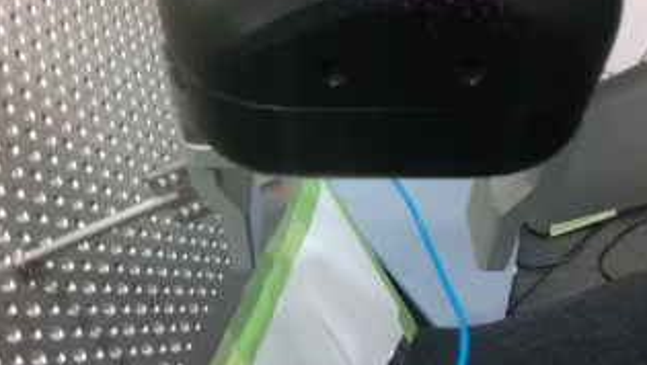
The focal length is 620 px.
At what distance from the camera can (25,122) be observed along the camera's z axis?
39.3 centimetres

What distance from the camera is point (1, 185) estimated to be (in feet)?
1.176

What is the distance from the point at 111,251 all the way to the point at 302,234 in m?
0.294

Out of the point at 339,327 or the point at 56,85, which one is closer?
the point at 56,85

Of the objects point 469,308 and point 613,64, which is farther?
point 613,64

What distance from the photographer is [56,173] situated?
0.399 meters

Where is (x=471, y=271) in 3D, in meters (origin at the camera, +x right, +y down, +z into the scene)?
(0.253, 0.153, 1.060)

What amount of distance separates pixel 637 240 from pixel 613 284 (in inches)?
12.54

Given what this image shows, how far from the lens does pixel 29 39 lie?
423 mm

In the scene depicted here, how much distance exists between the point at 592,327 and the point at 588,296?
77mm

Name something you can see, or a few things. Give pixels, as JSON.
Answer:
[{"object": "blue cable", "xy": [442, 273]}]

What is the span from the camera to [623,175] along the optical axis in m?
1.197

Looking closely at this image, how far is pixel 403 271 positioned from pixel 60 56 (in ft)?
1.996

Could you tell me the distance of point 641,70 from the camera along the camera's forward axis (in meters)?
1.313

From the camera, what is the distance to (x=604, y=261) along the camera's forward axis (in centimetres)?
111.1

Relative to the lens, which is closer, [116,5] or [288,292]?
[116,5]

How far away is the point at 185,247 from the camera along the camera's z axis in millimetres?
490

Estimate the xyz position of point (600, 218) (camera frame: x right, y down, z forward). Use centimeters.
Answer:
(53.0, 6.9, 119.6)
